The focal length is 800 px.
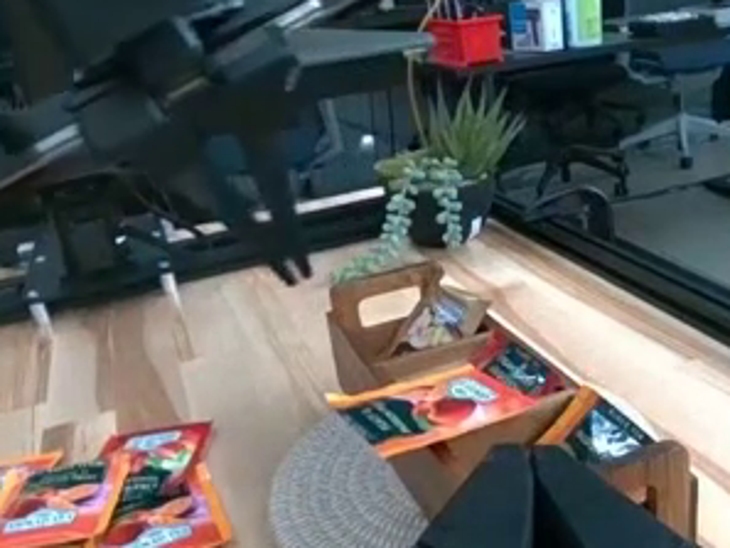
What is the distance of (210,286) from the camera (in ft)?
2.384

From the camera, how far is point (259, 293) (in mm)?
693

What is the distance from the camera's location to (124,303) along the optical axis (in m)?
0.718

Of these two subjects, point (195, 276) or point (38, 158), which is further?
point (195, 276)

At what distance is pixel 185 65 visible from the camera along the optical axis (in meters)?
0.272

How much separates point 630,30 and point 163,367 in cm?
240.0

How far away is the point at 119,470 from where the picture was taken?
1.457 ft

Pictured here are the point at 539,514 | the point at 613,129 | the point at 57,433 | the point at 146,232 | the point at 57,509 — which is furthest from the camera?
the point at 613,129

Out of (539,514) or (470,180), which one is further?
(470,180)

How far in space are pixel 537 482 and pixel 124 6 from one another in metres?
0.222

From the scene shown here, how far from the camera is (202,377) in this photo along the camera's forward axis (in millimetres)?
554

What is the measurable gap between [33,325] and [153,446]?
0.953ft

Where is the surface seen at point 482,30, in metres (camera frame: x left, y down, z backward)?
(-0.359, -0.721, -2.401)

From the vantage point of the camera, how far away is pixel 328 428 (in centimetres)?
45.0

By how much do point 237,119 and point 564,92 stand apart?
3.424m

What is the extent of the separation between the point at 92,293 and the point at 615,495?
2.260 feet

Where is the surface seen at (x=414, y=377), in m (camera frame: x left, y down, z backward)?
(-0.026, 0.053, -0.403)

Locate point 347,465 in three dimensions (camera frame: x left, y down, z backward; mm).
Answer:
(8, 100, -411)

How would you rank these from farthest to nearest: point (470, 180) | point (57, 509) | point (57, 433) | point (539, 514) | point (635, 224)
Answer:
point (635, 224) > point (470, 180) > point (57, 433) > point (57, 509) > point (539, 514)

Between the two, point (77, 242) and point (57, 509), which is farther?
point (77, 242)

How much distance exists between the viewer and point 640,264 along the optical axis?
0.592 meters

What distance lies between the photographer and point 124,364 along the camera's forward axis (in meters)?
0.598

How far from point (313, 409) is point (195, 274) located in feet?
1.006
